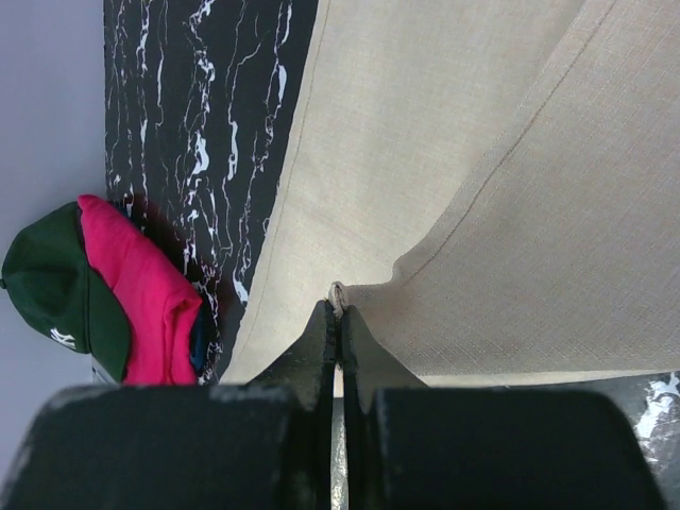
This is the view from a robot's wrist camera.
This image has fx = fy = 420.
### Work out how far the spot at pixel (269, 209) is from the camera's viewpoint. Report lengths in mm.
Approximately 352 millimetres.

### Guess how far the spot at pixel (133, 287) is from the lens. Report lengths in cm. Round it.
Somewhere near 46 centimetres.

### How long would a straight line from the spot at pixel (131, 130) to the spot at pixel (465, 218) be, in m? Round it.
Roughly 0.44 metres in a straight line.

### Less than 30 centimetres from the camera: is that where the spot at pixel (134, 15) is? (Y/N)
N

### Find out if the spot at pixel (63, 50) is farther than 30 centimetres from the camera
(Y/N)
Y

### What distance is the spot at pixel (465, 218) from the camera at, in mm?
The camera is 235 millimetres from the spot at pixel (465, 218).

